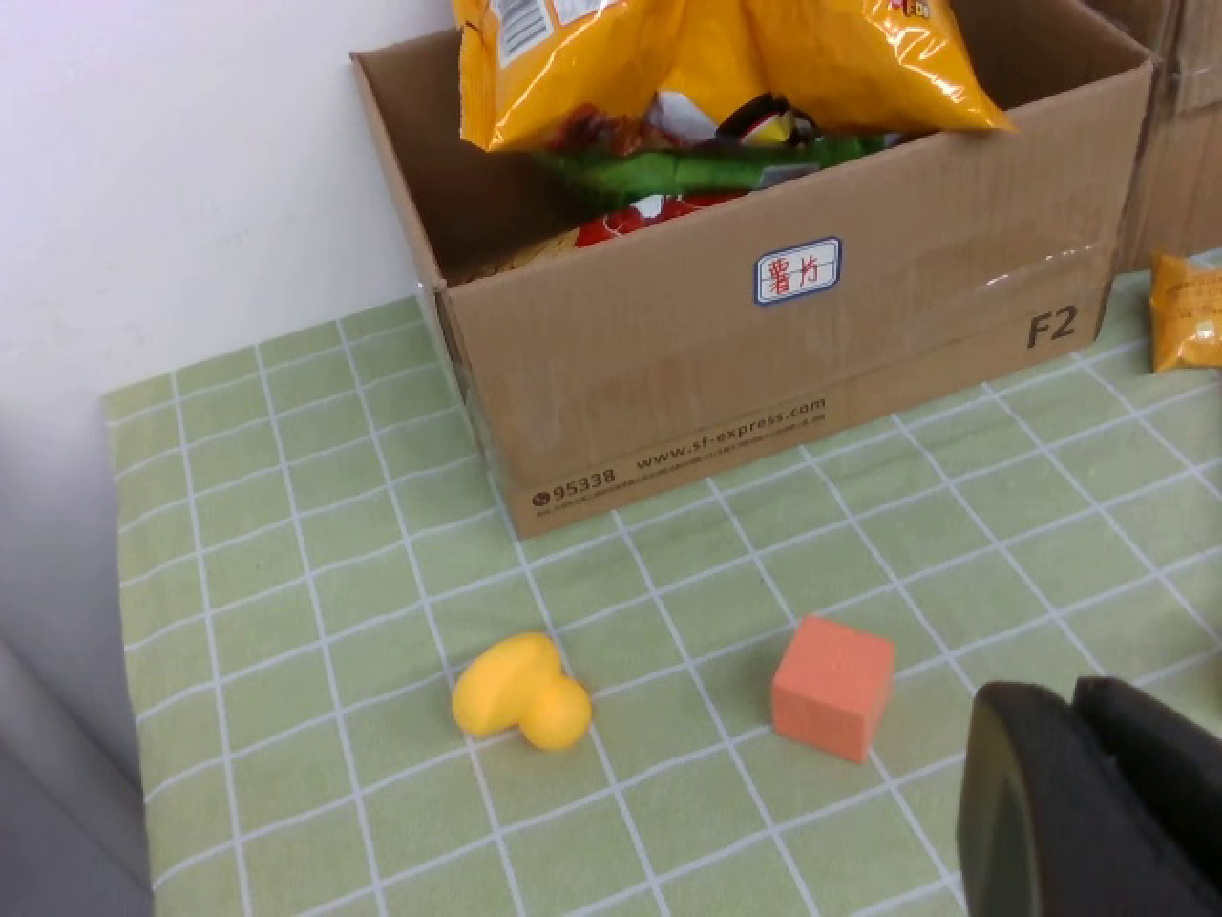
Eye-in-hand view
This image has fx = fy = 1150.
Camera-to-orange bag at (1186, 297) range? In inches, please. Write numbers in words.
Twenty-three inches.
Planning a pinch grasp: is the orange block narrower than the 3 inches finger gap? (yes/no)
Yes.
